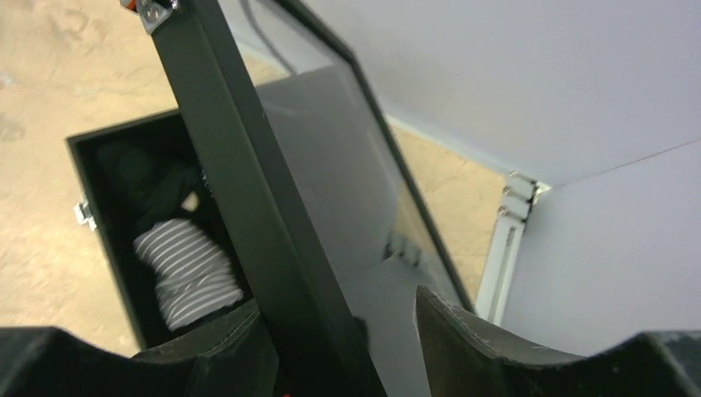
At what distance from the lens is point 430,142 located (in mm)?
453

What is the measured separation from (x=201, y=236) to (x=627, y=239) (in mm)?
411

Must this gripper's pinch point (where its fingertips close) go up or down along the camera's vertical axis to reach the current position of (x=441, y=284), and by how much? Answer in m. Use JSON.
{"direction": "down", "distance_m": 0.038}

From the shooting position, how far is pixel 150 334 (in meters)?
0.274

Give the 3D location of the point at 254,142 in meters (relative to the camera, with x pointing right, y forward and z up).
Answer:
(-0.029, 0.102, 0.017)

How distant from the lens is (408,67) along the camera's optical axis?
38.3 centimetres

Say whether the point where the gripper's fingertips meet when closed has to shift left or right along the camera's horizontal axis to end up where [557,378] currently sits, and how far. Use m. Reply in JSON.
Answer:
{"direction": "right", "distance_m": 0.028}

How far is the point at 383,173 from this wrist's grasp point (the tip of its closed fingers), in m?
0.203

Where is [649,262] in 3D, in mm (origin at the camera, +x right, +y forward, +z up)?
(266, 323, -54)

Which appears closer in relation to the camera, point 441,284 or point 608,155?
point 441,284

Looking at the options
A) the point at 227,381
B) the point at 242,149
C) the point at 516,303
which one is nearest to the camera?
the point at 227,381

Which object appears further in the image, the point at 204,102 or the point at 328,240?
the point at 328,240

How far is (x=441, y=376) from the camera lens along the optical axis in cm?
10.6

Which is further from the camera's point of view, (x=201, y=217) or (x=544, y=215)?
(x=544, y=215)

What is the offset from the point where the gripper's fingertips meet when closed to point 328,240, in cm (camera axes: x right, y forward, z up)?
(-2.0, 13.6, 0.7)

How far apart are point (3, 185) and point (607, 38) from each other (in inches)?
21.23

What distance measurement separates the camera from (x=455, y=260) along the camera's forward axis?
16.75 inches

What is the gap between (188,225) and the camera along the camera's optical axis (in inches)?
12.29

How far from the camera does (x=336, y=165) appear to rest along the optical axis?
1.016 feet

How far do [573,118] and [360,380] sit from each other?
1.219 ft

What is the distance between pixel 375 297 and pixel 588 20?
10.58 inches

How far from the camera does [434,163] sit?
0.448m

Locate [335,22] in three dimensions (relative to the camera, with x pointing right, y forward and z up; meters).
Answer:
(-0.022, 0.367, 0.185)

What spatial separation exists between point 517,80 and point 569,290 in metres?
0.236

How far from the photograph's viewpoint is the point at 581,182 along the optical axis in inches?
17.51

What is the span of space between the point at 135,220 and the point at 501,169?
1.386 ft

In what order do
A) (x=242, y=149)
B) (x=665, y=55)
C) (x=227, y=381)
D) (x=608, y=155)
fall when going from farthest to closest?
(x=608, y=155) → (x=665, y=55) → (x=242, y=149) → (x=227, y=381)
